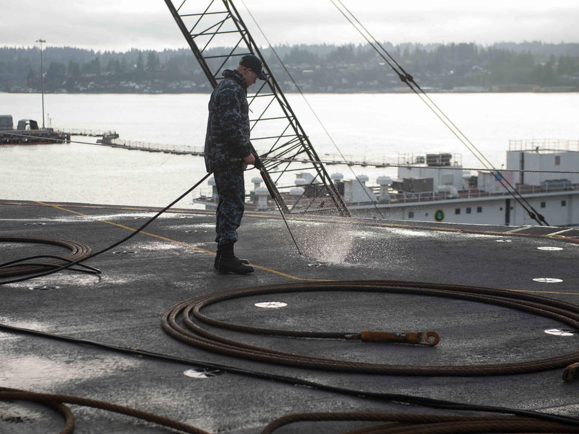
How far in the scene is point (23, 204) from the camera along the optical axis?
11.8m

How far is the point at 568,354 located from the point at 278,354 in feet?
5.15

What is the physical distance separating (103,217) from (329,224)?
3199 mm

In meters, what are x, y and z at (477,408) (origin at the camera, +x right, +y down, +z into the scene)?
(0.83, 0.85, 3.34)

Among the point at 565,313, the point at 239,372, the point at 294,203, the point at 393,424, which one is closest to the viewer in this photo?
the point at 393,424

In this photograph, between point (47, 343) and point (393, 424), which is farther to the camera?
point (47, 343)

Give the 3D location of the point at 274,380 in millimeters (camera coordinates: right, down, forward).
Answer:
(-77, 815, 3758)

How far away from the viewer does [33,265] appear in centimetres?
658

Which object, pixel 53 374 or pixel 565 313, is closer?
pixel 53 374

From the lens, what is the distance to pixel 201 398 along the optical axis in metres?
3.51

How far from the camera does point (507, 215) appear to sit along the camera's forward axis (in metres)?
63.6

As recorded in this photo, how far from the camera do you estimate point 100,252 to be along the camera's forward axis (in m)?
6.59

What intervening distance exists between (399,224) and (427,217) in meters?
52.6

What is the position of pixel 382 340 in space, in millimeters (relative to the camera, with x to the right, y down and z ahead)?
(543, 720, 4388)

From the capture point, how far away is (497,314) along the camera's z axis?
5117 millimetres

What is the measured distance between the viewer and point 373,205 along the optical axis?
58.6 meters

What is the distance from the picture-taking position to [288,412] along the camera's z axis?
3354 millimetres

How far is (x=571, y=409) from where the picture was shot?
3.38 metres

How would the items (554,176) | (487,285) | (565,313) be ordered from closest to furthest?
(565,313)
(487,285)
(554,176)

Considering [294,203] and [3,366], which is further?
[294,203]

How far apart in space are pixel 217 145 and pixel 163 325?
2114 mm

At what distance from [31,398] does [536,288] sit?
4.04 m

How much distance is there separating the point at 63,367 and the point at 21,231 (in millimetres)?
5470
